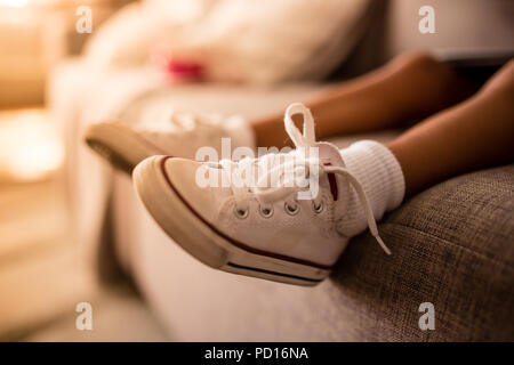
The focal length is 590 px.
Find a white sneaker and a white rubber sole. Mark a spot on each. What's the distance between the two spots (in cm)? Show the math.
White sneaker: at (257, 211), depth ≈ 42.3 cm
White rubber sole: at (208, 234), depth ≈ 40.9 cm
Gap in the image plane ≈ 3.7 cm
Depth gap = 42.3 - 40.9 = 1.4 cm
Straight-line distance = sqrt(gap in the image plane^2 + depth gap^2) = sqrt(3.7^2 + 1.4^2) = 4.0 cm
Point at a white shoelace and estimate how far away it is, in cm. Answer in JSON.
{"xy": [286, 189], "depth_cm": 41.7}
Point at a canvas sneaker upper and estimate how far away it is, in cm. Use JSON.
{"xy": [282, 200], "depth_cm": 42.8}
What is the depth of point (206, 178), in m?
0.425
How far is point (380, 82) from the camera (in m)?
0.632
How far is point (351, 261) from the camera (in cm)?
44.9
